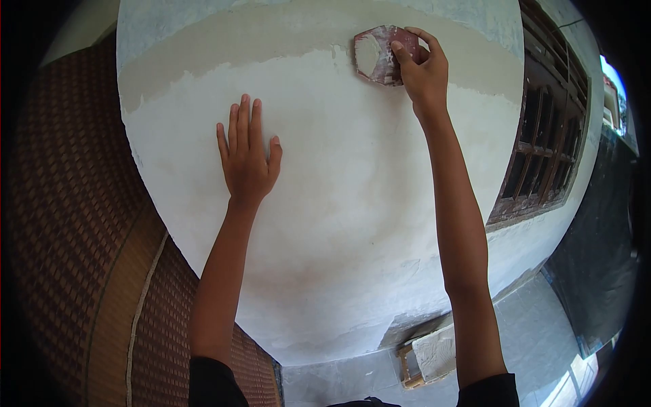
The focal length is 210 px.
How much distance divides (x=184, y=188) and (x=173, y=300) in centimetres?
39.8

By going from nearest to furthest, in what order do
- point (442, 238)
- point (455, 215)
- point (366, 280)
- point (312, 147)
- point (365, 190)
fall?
1. point (455, 215)
2. point (442, 238)
3. point (312, 147)
4. point (365, 190)
5. point (366, 280)

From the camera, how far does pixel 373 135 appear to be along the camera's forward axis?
34.0 centimetres

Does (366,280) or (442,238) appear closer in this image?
(442,238)

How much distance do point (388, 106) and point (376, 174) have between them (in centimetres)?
13.1

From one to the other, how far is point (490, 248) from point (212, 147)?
96.3 centimetres

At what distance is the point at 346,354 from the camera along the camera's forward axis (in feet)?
3.841

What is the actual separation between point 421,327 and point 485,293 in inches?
45.71

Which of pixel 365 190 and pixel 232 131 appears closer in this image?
pixel 232 131

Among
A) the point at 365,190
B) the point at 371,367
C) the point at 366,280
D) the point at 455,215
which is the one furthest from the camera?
the point at 371,367

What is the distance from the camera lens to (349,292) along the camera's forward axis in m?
0.624

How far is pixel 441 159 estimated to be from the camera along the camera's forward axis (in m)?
0.236

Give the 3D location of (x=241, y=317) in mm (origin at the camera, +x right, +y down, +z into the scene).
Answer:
(-322, 418, 674)

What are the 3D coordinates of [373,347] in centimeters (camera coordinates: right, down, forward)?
(33.1, 94.7, 115.8)

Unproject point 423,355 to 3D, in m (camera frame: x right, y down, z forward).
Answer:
(0.544, 0.812, 0.840)

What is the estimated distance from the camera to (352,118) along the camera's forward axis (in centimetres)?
31.7

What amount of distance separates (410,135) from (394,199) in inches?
5.59

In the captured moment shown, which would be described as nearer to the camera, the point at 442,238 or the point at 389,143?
the point at 442,238

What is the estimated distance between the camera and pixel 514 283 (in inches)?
47.53

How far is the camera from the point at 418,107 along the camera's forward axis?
0.226 m

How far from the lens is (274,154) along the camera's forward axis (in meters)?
0.315

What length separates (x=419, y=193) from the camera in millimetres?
424

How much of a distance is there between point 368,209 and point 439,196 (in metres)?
0.189
